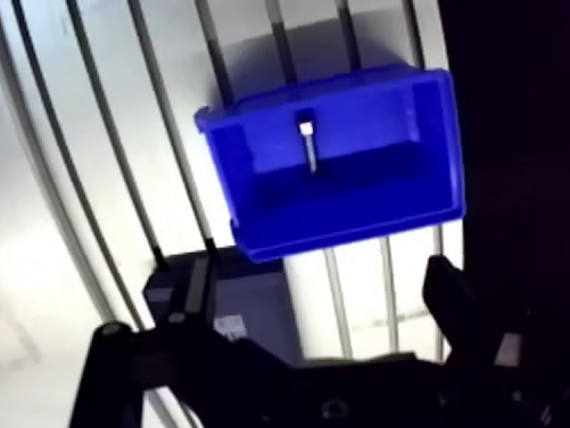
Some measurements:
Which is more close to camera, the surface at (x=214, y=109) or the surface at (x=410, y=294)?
That's the surface at (x=214, y=109).
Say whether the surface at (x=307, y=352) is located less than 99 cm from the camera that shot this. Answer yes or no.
yes
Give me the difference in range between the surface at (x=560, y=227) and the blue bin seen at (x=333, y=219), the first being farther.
Roughly 112.3 cm farther from the camera.
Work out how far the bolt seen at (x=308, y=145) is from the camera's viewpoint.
Its depth is about 32.6 cm.
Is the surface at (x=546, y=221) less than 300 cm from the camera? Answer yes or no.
yes
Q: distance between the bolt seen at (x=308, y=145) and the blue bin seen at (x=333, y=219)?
Roughly 6.0 cm.
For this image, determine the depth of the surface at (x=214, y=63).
The depth is 31.6 cm.
